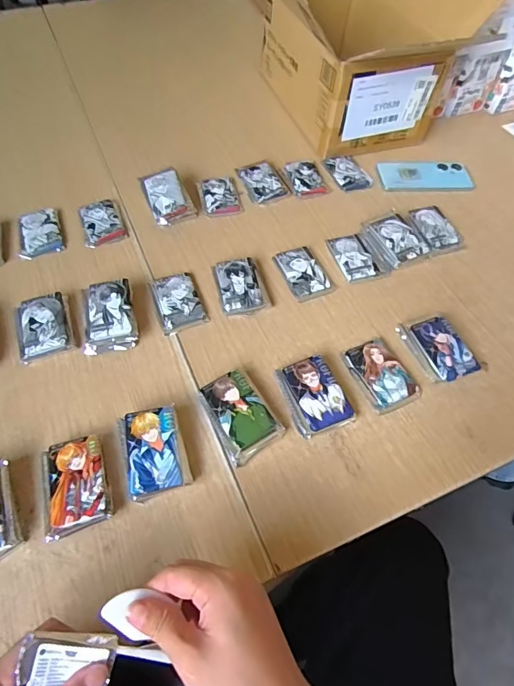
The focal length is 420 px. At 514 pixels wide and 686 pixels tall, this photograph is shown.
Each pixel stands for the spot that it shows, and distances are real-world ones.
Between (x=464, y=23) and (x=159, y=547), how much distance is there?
90.4cm

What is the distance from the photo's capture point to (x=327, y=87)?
69.4cm

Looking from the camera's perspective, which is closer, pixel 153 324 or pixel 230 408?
pixel 230 408

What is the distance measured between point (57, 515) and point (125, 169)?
0.571m

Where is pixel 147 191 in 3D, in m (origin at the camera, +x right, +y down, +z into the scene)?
(-0.171, -0.235, 0.649)

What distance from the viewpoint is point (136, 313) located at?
0.549 m

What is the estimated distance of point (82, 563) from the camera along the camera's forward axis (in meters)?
0.396

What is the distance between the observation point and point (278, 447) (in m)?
0.477

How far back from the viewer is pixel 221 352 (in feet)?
1.771

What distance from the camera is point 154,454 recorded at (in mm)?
434

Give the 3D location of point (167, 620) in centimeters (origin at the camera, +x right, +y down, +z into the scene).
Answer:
(-6.5, 20.0, 30.3)

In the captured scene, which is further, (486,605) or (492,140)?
(486,605)

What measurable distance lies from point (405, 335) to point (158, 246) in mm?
376

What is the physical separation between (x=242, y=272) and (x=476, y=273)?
0.345 metres

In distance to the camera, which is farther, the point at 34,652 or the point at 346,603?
the point at 346,603

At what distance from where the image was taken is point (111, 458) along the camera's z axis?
0.438 meters

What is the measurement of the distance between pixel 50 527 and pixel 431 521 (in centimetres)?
96.9

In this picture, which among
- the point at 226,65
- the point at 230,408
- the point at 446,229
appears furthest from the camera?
the point at 226,65

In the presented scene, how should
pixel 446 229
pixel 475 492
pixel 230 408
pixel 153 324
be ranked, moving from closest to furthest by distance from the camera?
pixel 230 408 → pixel 153 324 → pixel 446 229 → pixel 475 492

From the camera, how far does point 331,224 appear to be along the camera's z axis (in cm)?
68.0

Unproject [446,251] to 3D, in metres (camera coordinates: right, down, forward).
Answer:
(0.289, -0.140, 0.659)

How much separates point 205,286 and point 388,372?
268 mm

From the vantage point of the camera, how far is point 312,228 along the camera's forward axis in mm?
671
